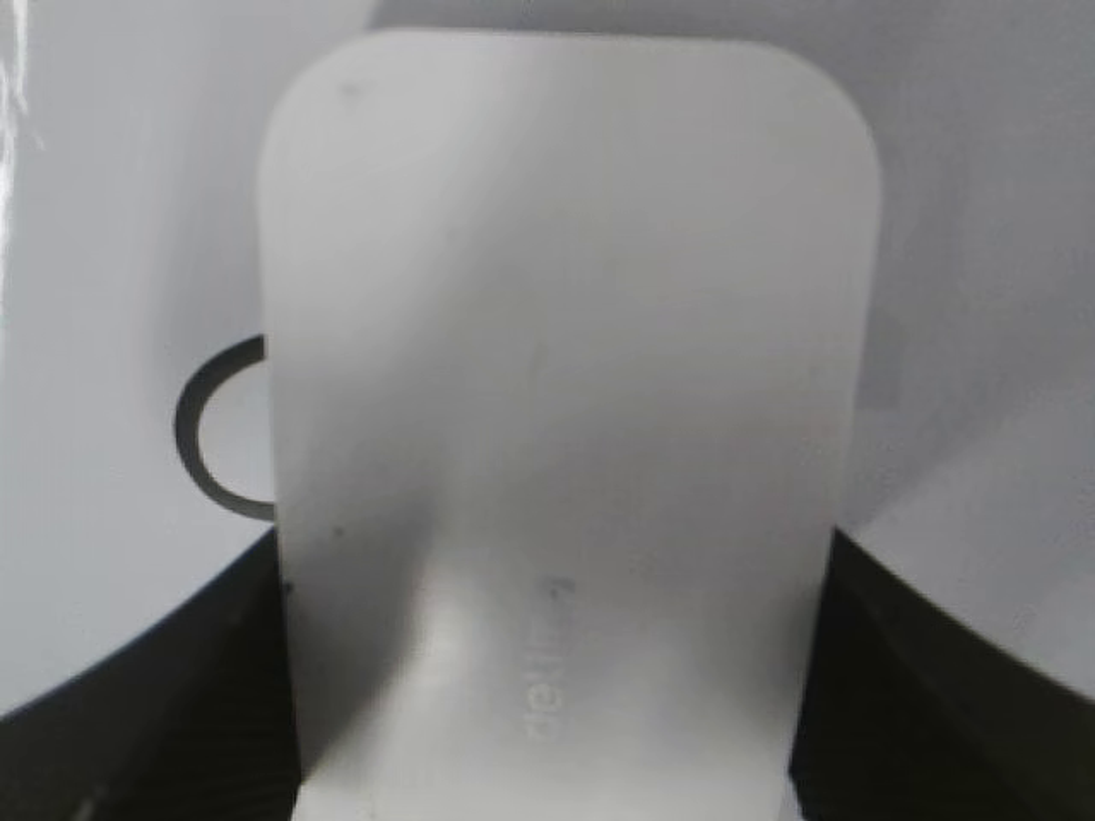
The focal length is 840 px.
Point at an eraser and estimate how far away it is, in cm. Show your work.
Position in the image: (563, 394)
Opposite edges: (272, 425), (849, 425)
Size in pixels = 849 - 272 = 577 px
True size: about 5.9 cm
Depth = focal length * true size / size in pixels = 840 * 5.9 / 577 = 8.6 cm
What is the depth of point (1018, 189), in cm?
11.2
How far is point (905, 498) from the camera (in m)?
0.131
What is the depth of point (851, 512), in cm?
13.3
